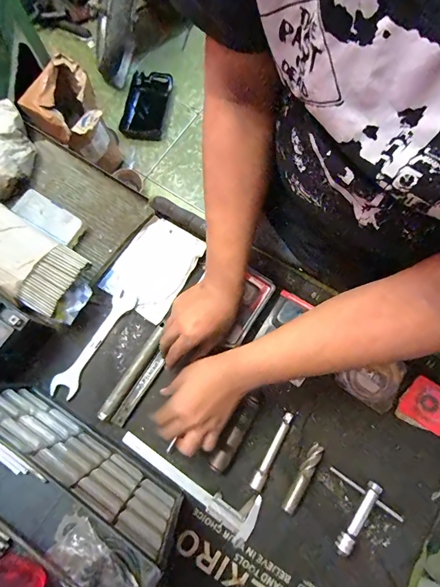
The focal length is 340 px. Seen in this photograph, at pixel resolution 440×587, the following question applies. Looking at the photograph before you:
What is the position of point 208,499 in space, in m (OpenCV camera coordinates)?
(-0.018, 0.302, 0.504)

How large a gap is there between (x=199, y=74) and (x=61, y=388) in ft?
5.02

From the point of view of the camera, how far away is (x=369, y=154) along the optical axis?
269mm

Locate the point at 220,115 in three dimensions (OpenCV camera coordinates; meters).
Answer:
(0.001, -0.197, 0.378)

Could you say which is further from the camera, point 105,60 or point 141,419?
point 105,60

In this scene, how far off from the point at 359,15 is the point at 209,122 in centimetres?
20.4

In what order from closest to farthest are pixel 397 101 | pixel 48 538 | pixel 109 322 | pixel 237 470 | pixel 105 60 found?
pixel 397 101, pixel 48 538, pixel 237 470, pixel 109 322, pixel 105 60

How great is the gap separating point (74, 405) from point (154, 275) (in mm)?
244

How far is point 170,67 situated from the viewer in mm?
1565

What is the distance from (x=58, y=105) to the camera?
108.5 cm

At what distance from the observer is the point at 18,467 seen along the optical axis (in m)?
0.34

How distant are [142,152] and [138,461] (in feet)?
4.29

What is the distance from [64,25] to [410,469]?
2.10 meters

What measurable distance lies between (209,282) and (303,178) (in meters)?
0.19

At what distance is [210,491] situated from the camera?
50.8 centimetres

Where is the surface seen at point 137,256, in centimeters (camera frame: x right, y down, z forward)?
(-14.7, -6.5, 60.9)

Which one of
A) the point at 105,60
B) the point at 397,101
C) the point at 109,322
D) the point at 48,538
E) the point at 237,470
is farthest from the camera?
the point at 105,60

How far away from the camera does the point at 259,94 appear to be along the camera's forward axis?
362 mm

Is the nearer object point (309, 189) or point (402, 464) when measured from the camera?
point (309, 189)

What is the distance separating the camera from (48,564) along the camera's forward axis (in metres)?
0.31

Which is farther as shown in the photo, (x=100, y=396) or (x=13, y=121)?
(x=13, y=121)

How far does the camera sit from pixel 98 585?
306 mm

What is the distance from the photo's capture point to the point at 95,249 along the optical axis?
2.026 feet
